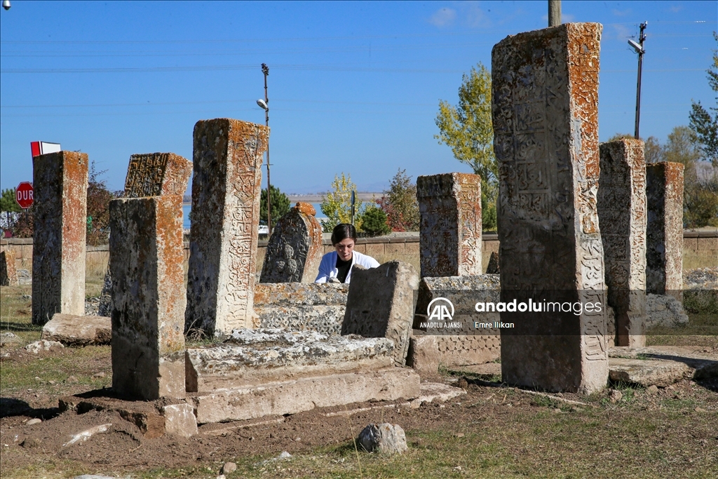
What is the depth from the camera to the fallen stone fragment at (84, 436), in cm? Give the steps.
Edges: (63, 444), (110, 426)
Real span across the line of sight ≈ 33.1 cm
Span in pixels = √((110 − 63)² + (444 − 426)²) = 50 px
Focal length ≈ 730 px
Depth = focal length × real span ÷ span in pixels = 730 × 33.1 ÷ 50 = 483.3 cm
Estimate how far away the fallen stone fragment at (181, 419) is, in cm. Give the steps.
Edges: (164, 419), (196, 419)
Real span across the line of sight ≈ 21.5 cm
Span in pixels = 196 − 164 = 32 px
Depth = focal length × real span ÷ span in pixels = 730 × 21.5 ÷ 32 = 490.5 cm
